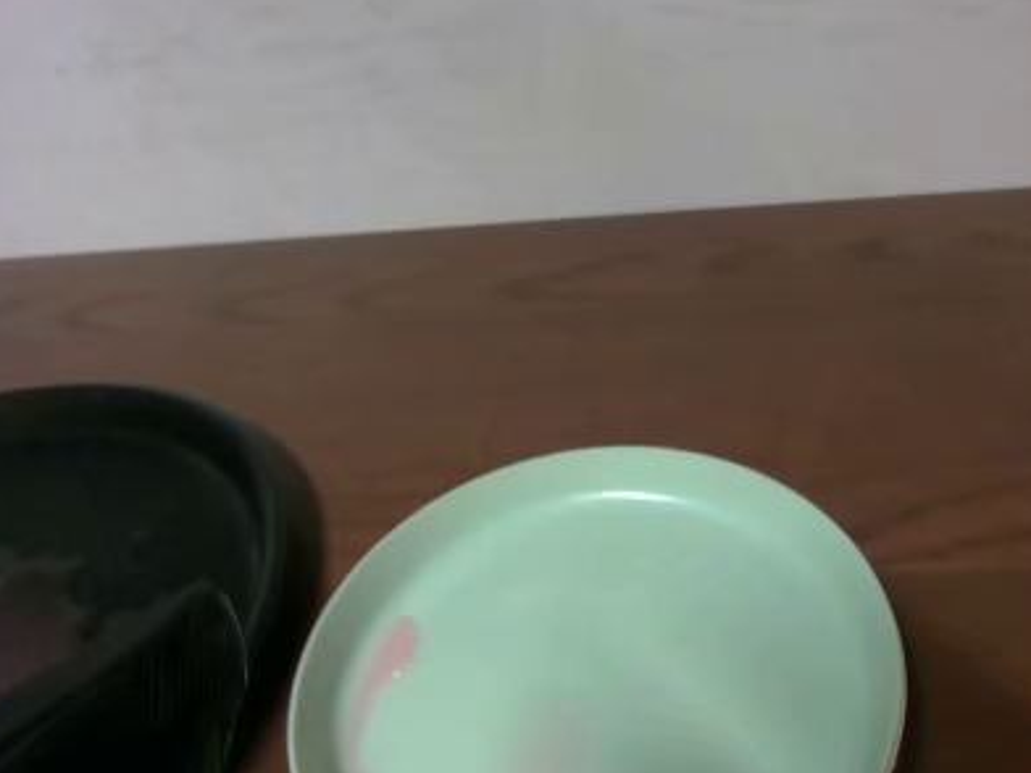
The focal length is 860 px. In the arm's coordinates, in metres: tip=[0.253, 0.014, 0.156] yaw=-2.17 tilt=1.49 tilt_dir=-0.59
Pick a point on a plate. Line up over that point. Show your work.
Plate: at (603, 632)
Where the gripper would land: below the image
Offset right in the image ≈ -0.029 m
Offset up in the image ≈ 0.141 m
Image right, in the arm's axes = (cos(yaw), sin(yaw)) = (cos(-2.17), sin(-2.17)) = (-0.564, -0.826)
Image up, in the arm's axes = (-sin(yaw), cos(yaw)) = (0.826, -0.564)
Move = offset right * image right + offset up * image up = -0.029 * (-0.564, -0.826) + 0.141 * (0.826, -0.564) = (0.133, -0.056) m
Target = tip + move = (0.253, 0.014) + (0.133, -0.056) = (0.386, -0.042) m
Length of the move = sqrt(0.133^2 + (-0.056)^2) = 0.144 m
Lined up before moving (within 0.02 m)? 0.144 >= 0.02, so no
